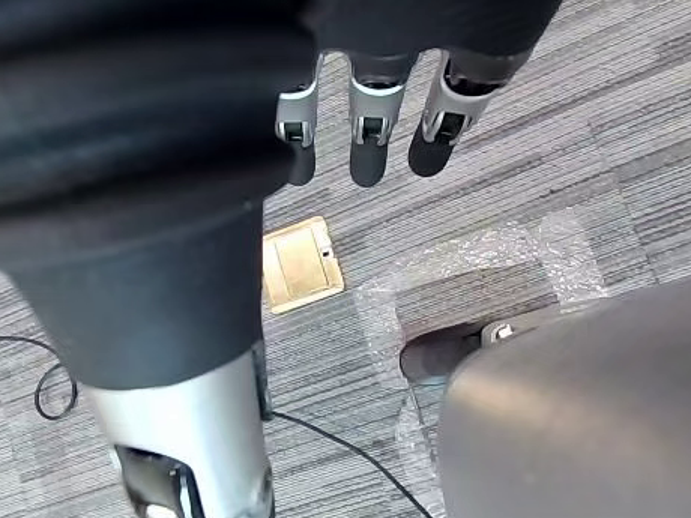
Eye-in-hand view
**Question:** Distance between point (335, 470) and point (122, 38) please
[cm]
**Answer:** Estimated: 59.8 cm.

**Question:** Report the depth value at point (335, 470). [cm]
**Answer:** Roughly 56.6 cm.

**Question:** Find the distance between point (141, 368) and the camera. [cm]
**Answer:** Roughly 6.5 cm.

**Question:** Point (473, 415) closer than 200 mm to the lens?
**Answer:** Yes

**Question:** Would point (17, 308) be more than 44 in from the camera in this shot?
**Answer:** No

